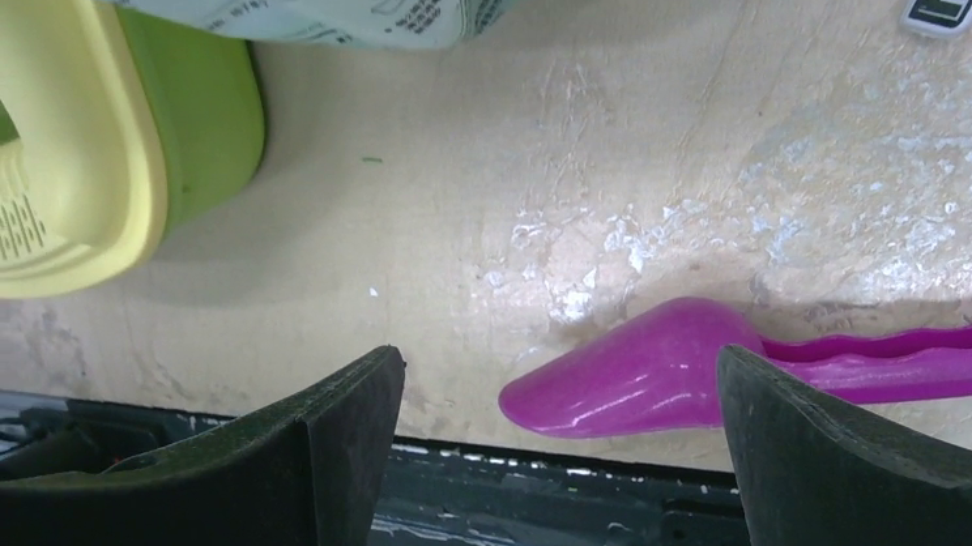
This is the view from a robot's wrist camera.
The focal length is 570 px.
Distance the end effector must still advance to draw even with the purple scoop at pixel [629, 385]? Answer in a sentence. -> The fingertips would draw even with the purple scoop at pixel [629, 385] after a forward move of 30 mm.
Looking at the image, how far left or right of the fingertips is the purple scoop at pixel [629, 385]? Answer in a sentence. -> Measured sideways from the fingers, the position of the purple scoop at pixel [629, 385] is 27 mm to the right.
